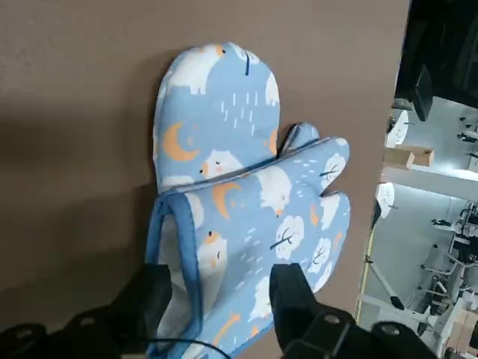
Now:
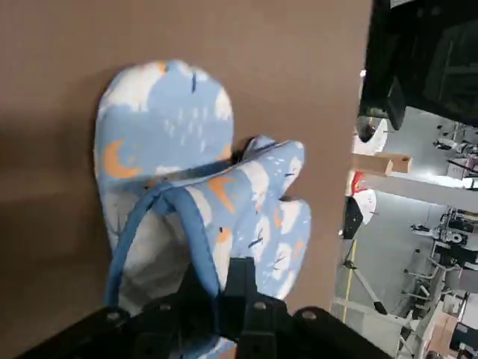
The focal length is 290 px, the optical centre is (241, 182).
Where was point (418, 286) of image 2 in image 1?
[435, 282]
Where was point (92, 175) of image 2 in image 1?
[150, 160]
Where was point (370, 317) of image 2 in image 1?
[386, 311]
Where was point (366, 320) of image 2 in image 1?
[382, 314]
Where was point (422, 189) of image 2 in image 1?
[444, 183]
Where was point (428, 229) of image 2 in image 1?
[450, 224]
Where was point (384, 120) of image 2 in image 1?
[405, 112]
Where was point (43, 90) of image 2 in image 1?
[107, 71]
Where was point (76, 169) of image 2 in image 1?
[134, 152]
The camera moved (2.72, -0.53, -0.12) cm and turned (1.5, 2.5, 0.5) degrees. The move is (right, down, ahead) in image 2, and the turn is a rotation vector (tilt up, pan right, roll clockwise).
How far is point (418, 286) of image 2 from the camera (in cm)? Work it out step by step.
Match in image 1: (435, 282)
Lens distortion: small
With the camera's turn undone = (435, 282) rotated by (-1.5, -2.5, -0.5) degrees = (420, 286)
Disparity in x = 420 − 418 = 2 px, too small to triangulate
Depth by eye ≈ 474.5 cm
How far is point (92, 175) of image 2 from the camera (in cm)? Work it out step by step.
Match in image 1: (150, 160)
Lens distortion: small
With the camera's turn undone = (150, 160) rotated by (-1.5, -2.5, -0.5) degrees = (136, 168)
Disparity in x = 136 − 92 = 44 px
Pixels from centre = 136 − 241 = -105 px
Depth = (focal length × move right − pixels from centre × move ahead) / disparity = (290 × 2.72 − (-105) × (-0.12)) / 44 = (788.8 − 12.6) / 44 = 776.2 / 44 = 17.6 cm
